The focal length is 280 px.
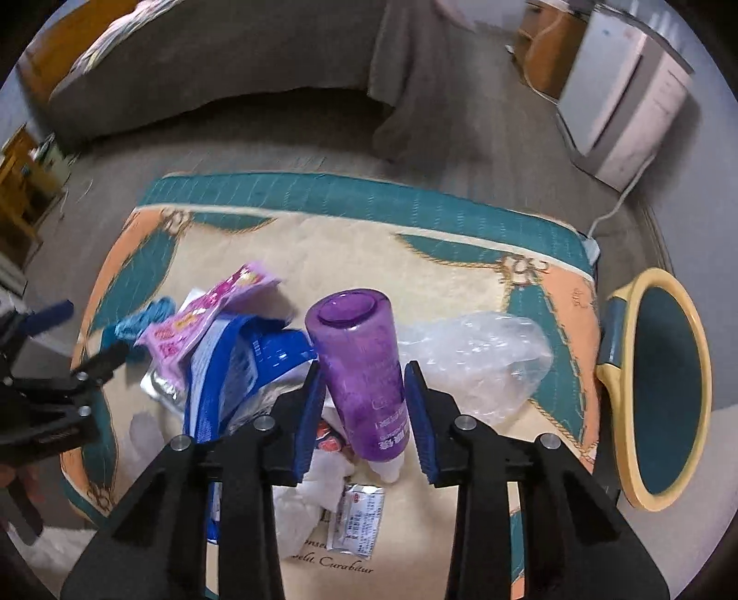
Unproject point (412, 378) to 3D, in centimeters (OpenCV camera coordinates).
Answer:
(1.8, 2.9, 10.5)

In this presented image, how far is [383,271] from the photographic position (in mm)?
214

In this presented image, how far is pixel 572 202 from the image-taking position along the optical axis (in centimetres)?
57.1

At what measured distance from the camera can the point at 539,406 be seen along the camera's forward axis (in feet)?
0.551

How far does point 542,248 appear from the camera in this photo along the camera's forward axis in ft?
0.701

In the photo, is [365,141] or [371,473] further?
[365,141]

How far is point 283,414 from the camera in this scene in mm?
83

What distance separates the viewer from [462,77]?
0.841 metres

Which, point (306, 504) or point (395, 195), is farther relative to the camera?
point (395, 195)

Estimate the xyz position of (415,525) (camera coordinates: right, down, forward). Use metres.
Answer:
(0.033, 0.148, 0.144)

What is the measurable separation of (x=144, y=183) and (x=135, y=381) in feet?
2.478

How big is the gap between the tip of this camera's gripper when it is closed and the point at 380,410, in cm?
2.3

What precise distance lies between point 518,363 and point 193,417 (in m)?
0.183

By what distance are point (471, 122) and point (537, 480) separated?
0.906 metres

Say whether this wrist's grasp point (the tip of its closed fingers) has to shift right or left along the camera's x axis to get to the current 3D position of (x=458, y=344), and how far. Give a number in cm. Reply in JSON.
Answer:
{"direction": "right", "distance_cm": 5.3}

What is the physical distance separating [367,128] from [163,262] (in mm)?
630

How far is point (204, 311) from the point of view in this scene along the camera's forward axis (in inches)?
6.86

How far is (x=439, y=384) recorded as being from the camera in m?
0.157

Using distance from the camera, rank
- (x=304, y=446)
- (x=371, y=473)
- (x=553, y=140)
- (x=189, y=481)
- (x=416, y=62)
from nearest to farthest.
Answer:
(x=189, y=481) → (x=304, y=446) → (x=371, y=473) → (x=416, y=62) → (x=553, y=140)

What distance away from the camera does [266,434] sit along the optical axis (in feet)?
0.232

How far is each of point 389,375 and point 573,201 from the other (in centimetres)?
78.6

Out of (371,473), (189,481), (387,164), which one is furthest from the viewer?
(387,164)

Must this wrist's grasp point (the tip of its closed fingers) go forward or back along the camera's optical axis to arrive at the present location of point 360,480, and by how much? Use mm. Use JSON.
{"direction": "forward", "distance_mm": 31}

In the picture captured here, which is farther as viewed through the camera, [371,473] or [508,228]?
[508,228]

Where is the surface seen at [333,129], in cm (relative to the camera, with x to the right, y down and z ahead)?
(-8.4, -45.6, 64.4)

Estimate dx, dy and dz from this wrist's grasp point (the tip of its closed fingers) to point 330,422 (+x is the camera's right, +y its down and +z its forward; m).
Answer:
(-0.021, 0.032, 0.024)

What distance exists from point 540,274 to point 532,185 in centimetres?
53.9
